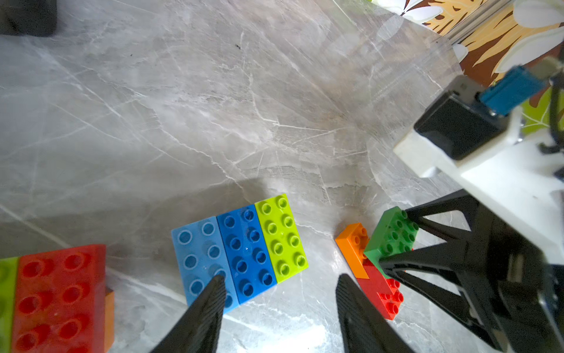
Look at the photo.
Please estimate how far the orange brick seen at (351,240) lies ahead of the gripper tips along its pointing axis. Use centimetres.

About 10.1 centimetres, forward only.

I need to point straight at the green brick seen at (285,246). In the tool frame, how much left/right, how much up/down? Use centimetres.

To center the green brick seen at (285,246) on the tool axis, the gripper moves 0.4 centimetres to the right and 4.0 centimetres down.

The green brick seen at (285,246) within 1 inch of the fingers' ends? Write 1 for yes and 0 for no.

0

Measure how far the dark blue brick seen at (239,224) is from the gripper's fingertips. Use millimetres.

Around 72 millimetres, I'd say.

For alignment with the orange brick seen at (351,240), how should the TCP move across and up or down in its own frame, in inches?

Move 3.1 inches to the right and 2.8 inches down.

